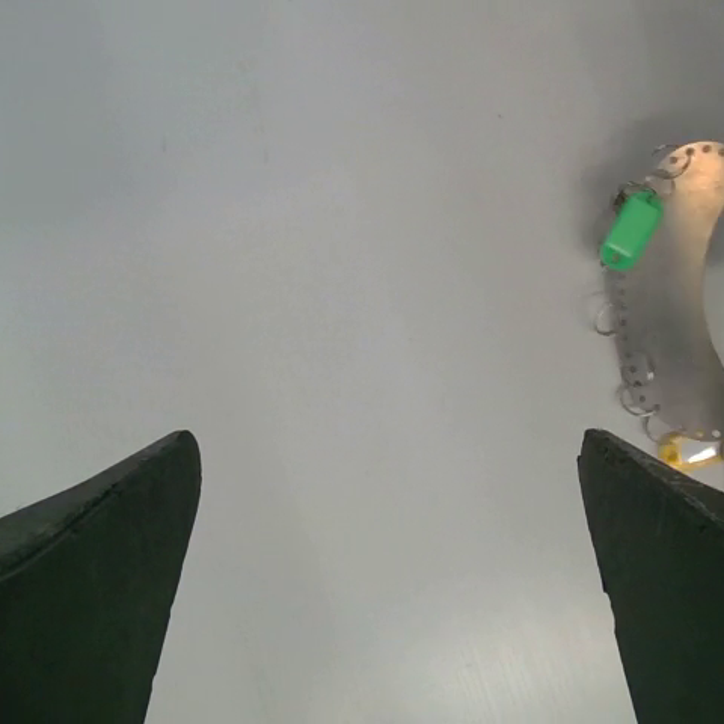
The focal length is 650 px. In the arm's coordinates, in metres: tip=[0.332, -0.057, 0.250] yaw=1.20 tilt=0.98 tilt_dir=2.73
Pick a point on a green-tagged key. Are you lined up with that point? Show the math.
Green-tagged key: pixel (638, 217)
Spot straight below the gripper: (365, 432)
Gap right in the image ≈ 0.162 m
Gap up in the image ≈ 0.129 m
Image right, in the arm's axes = (cos(yaw), sin(yaw)) = (cos(1.20), sin(1.20)) = (0.362, 0.932)
Image up, in the arm's axes = (-sin(yaw), cos(yaw)) = (-0.932, 0.362)
Move = gap right × image right + gap up × image up = 0.162 × (0.362, 0.932) + 0.129 × (-0.932, 0.362) = (-0.062, 0.198) m
Target = tip + move = (0.332, -0.057) + (-0.062, 0.198) = (0.270, 0.141) m
Length of the move = √((-0.062)² + 0.198²) = 0.207 m
Lined up (within 0.02 m)? 0.207 ≥ 0.02, so no
